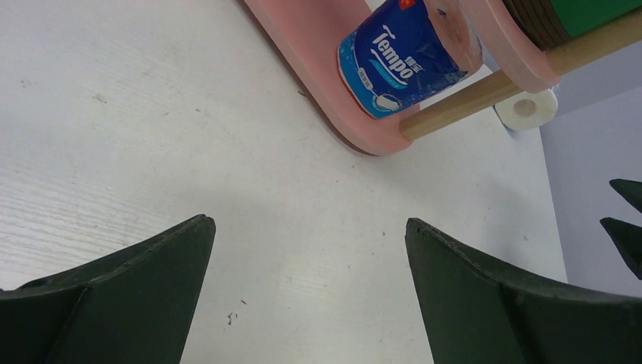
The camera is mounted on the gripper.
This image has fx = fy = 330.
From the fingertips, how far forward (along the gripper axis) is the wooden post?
roughly 6.8 inches
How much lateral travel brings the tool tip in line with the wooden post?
9.3 inches to the right
